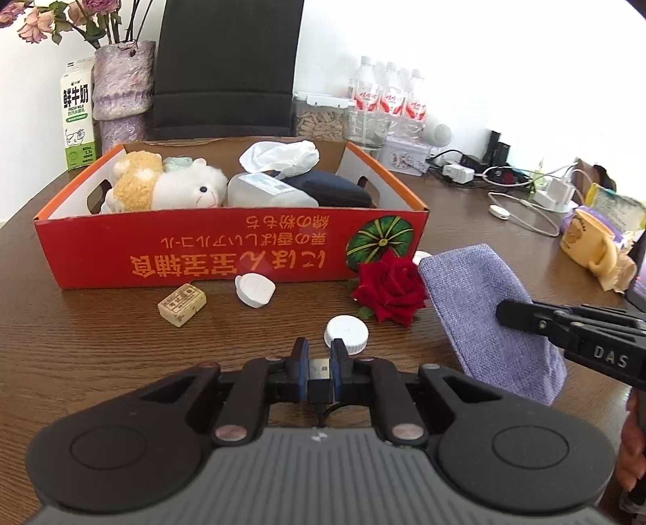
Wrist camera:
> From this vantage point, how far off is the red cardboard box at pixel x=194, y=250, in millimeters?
~208 mm.
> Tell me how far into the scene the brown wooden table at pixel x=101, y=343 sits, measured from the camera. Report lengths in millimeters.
~169 mm.
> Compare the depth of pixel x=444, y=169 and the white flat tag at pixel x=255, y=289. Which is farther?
Pixel x=444, y=169.
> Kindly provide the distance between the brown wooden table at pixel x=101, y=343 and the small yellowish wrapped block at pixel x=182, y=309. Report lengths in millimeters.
~69 mm.
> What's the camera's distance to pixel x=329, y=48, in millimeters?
~516 mm.
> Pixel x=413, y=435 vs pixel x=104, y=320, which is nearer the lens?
Pixel x=413, y=435.
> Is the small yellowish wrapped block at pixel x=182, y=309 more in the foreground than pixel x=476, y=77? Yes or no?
Yes.
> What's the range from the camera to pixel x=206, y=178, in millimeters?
~265 mm.
